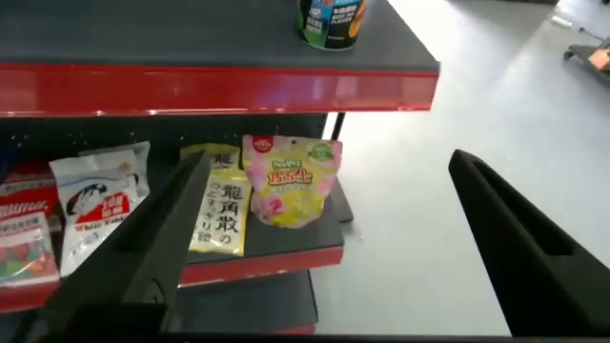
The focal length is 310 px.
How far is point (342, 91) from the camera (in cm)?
29.8
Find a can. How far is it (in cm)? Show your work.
Pixel: (329, 24)
Endpoints: (297, 25), (360, 25)
Size in the image = 360 - 297 = 63 px
Real size: about 5.9 cm
Depth = focal length * real size / size in the image = 310 * 5.9 / 63 = 29.0 cm
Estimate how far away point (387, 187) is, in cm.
139.6
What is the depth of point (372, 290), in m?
1.078
